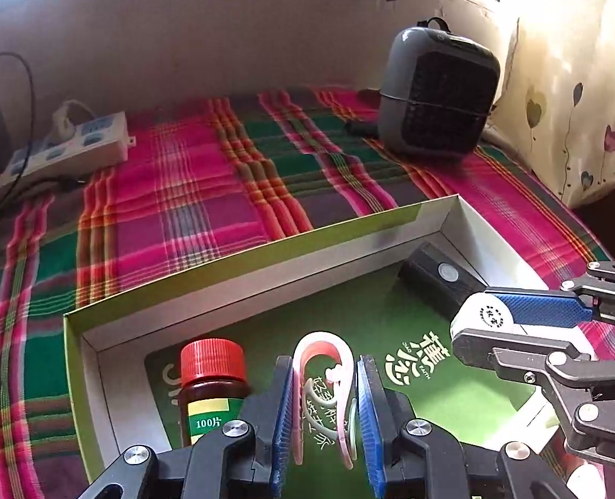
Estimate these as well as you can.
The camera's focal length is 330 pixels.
How far away from the viewer does the surface at <473, 122> sit? Use m.
0.276 m.
Which is nearer to the camera, would you say: the surface at <111, 377> or the surface at <510, 142>?
The surface at <111, 377>.
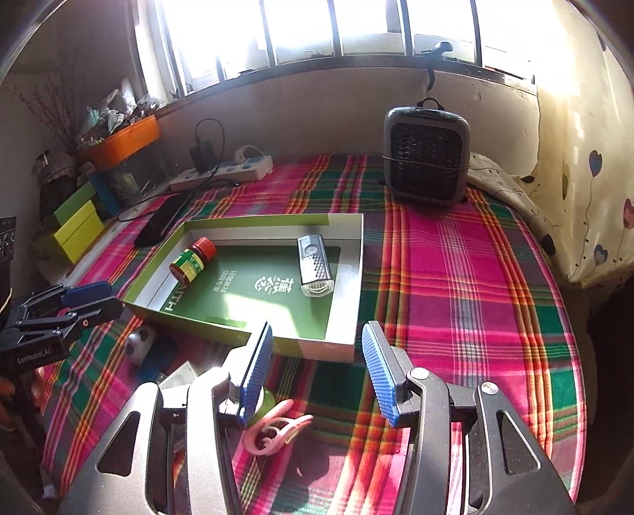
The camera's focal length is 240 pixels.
How far away from the viewer does the surface at <466, 107> sit? Use m.
0.320 m.
Which is nearer to the camera, would you say: the surface at <370, 109> or the surface at <419, 88>?
The surface at <419, 88>.
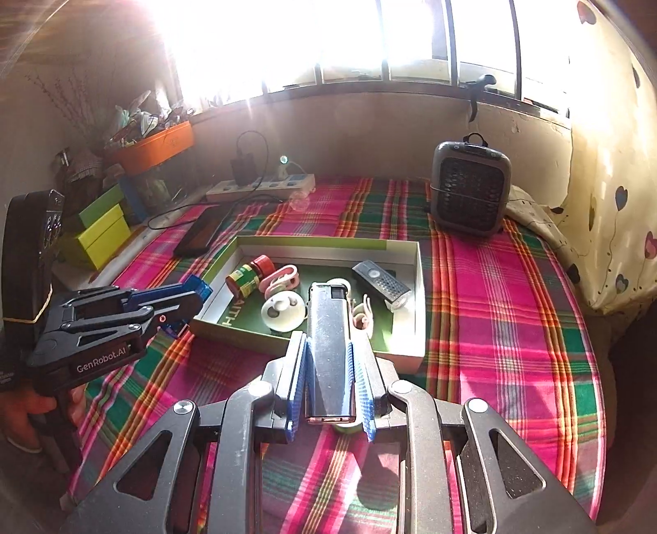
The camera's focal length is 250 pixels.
How far away from the viewer does the surface at <228, 141> sit? Use m.
0.551 m.
Which is nearer to the camera, would you say: the surface at <464, 337> or the surface at <336, 251>?
The surface at <464, 337>.
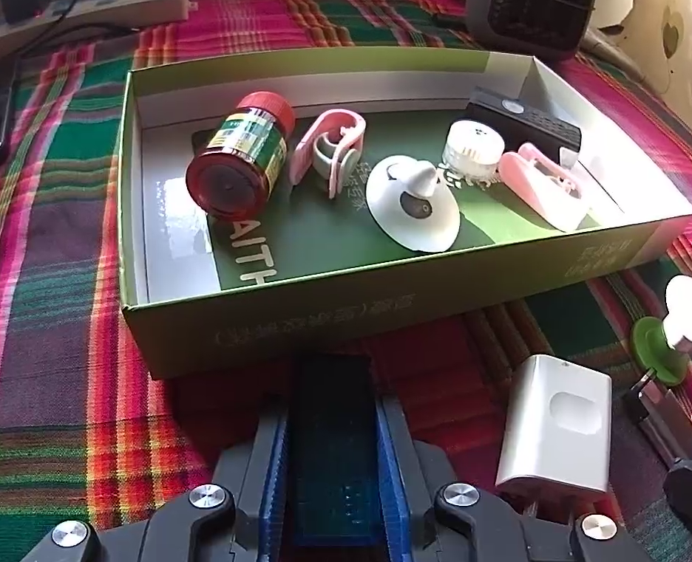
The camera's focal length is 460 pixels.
How far away from the viewer does the surface at <86, 242> sit? Use m.
0.158 m.
Which is nearer to the camera, would you say: the surface at <397, 503> or the surface at <459, 187>?
The surface at <397, 503>.
